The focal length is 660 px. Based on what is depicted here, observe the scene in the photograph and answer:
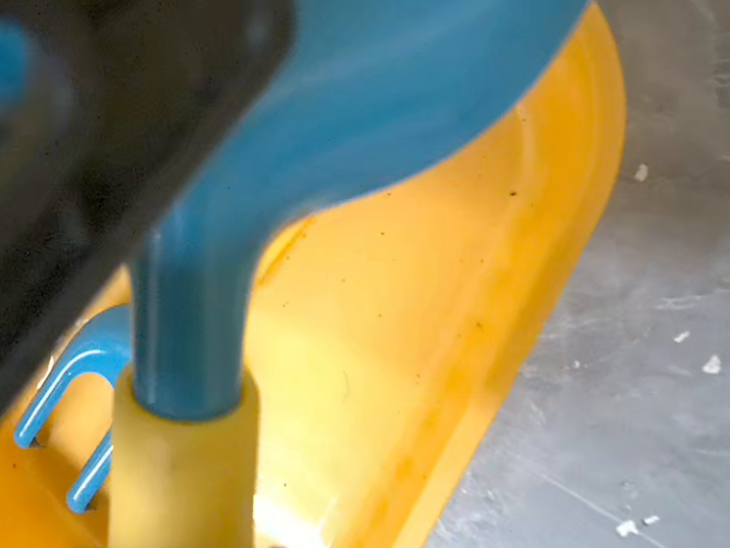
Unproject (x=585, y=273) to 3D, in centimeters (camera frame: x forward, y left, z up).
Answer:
(22.7, -6.1, 0.2)

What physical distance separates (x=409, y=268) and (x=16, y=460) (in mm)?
168

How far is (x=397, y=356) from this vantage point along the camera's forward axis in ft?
0.770

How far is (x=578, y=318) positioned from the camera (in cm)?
22.8

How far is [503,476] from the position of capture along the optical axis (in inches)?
9.18

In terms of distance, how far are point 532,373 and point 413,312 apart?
3.8 centimetres

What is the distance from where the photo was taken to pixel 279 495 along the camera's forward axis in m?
0.243

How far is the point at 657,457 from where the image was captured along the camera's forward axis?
226 mm

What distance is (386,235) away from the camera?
234mm

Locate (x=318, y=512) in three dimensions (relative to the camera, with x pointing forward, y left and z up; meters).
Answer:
(0.241, 0.018, -0.076)

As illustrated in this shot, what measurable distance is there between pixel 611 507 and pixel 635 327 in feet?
0.161

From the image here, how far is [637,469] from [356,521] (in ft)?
0.272

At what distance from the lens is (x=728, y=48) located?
0.719 ft

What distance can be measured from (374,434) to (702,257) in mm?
105

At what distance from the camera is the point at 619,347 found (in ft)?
0.744

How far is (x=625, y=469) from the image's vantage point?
228 mm

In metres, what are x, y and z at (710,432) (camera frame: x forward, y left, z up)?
(0.224, -0.089, -0.039)
